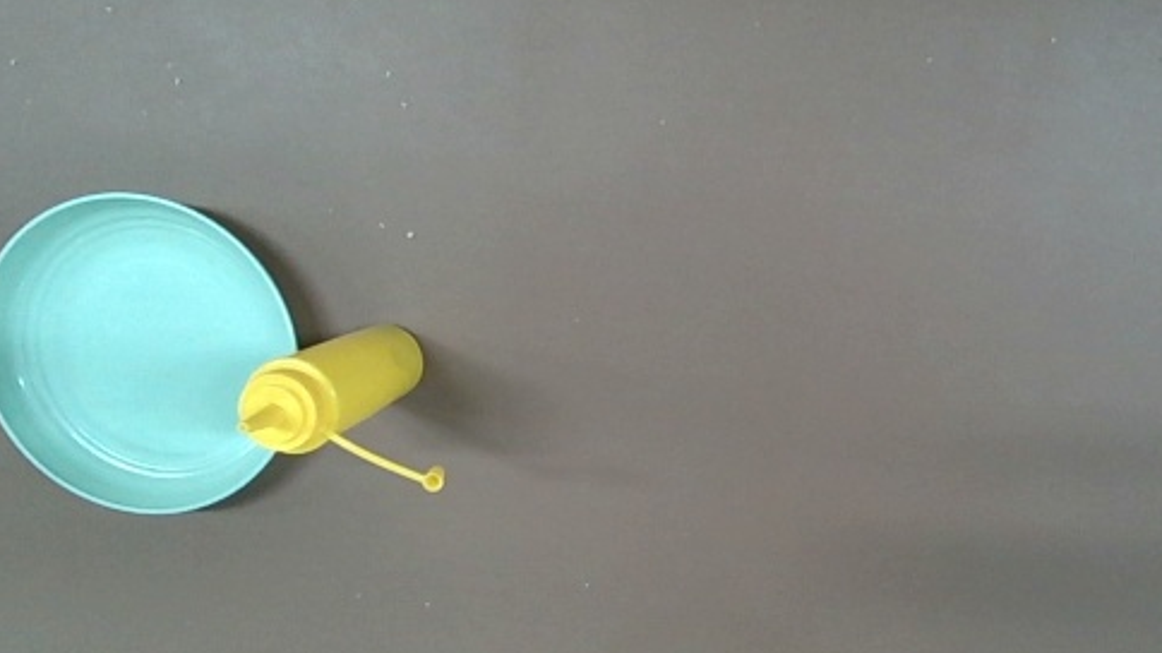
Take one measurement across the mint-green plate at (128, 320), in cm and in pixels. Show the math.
True span ≈ 19.7 cm
Edges: (97, 502), (164, 200)
Span in pixels = √((164 - 97)² + (502 - 200)²) = 309 px
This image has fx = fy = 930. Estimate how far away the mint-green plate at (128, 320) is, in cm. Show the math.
Depth = focal length × true span / span in pixels = 930 × 19.7 / 309 = 59.3 cm
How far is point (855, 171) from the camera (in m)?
0.55
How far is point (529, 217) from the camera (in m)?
0.56
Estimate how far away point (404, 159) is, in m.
0.56
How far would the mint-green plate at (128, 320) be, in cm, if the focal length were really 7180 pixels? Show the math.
Depth = focal length × true span / span in pixels = 7180 × 19.7 / 309 = 457.8 cm
